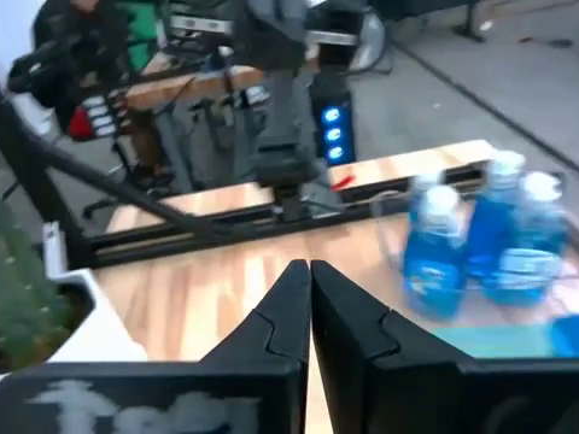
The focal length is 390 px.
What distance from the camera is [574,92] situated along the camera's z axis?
9.062ft

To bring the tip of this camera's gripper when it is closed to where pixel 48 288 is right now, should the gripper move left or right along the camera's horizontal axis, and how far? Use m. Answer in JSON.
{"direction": "left", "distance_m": 0.243}

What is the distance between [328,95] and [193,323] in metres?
1.784

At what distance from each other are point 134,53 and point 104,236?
1.314m

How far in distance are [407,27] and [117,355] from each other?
511.7 cm

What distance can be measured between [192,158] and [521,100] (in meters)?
2.368

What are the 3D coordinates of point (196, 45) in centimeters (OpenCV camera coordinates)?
(-7.9, -14.5, 32.7)

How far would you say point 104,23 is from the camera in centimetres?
167.6

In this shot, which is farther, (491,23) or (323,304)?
(491,23)

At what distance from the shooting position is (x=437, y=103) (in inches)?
116.12

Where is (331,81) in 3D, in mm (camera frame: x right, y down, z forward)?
(227, -743, 2142)

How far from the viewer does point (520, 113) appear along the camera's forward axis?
103.21 inches

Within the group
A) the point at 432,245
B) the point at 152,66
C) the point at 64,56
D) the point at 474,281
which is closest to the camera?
the point at 432,245

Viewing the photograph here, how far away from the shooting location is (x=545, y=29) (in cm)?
395.2

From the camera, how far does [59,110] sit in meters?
1.610

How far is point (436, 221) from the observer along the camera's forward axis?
40.6 centimetres

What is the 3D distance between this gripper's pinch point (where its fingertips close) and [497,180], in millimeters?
396

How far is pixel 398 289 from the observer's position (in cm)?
52.3

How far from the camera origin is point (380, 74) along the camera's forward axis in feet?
12.103

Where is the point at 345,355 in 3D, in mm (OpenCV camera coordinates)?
(10, 25, 73)

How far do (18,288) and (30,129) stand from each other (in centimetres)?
28.5

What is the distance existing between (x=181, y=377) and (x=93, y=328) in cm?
39.6

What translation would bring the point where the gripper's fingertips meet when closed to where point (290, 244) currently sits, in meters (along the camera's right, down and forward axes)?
(-0.008, 0.026, 0.525)

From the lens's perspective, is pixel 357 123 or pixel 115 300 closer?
pixel 115 300

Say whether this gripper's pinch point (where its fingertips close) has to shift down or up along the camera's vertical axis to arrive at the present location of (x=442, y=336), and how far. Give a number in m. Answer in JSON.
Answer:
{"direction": "down", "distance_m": 0.100}

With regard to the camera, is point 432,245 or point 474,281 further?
point 474,281

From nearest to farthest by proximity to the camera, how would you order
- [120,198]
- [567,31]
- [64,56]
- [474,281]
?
[474,281], [120,198], [64,56], [567,31]
